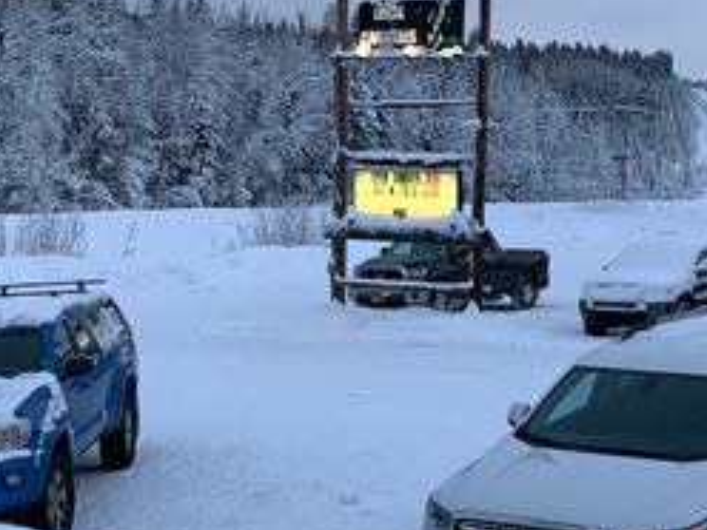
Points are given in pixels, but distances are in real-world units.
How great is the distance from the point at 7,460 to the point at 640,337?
4.74 metres

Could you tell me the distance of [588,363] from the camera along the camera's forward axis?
894 cm

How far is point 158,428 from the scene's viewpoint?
15.2 meters

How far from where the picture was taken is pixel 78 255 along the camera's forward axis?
3546 cm

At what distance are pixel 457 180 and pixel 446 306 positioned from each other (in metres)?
2.57

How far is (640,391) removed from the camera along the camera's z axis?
27.7 ft

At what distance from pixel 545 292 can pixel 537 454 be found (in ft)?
83.3

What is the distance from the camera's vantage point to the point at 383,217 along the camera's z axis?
1044 inches

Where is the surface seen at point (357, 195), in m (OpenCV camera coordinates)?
(0.10, -1.43, 26.79)

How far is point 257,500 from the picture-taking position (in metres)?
11.7

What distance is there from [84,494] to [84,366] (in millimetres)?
1585

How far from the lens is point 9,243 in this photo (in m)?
38.0

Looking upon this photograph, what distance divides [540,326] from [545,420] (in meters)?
16.7

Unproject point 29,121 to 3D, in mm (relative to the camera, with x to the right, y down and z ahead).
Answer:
(-16407, -7314, 67440)

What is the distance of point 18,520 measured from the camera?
10.1m

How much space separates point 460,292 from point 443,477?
14019 millimetres

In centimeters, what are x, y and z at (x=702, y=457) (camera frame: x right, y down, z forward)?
(205, 113, 752)

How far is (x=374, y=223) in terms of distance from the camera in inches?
1045
